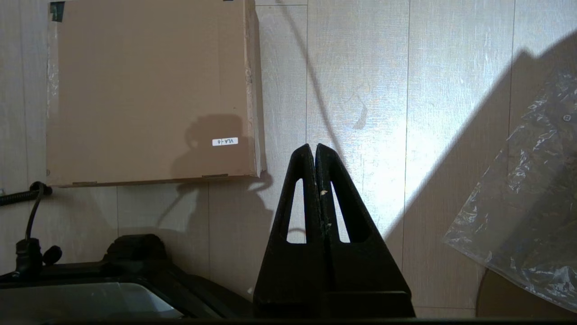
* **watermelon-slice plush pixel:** no watermelon-slice plush visible
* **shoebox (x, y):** (x=148, y=90)
